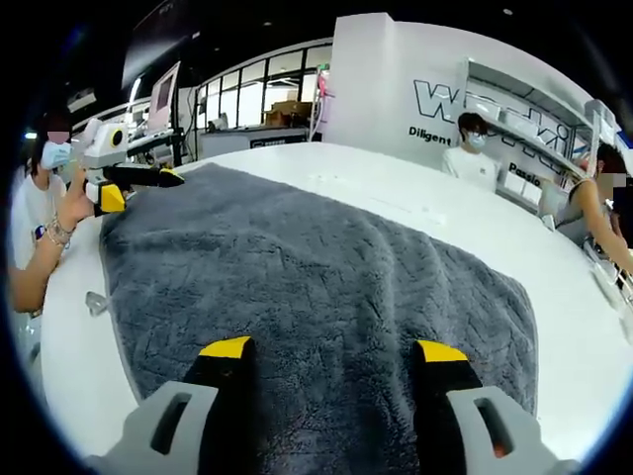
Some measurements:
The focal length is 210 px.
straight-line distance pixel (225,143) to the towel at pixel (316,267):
250 cm
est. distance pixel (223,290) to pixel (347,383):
11 cm
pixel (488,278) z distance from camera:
18 cm
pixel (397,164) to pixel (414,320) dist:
70 cm
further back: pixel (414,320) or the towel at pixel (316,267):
the towel at pixel (316,267)
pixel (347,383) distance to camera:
10 cm
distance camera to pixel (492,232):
31 cm
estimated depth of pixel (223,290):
15 cm
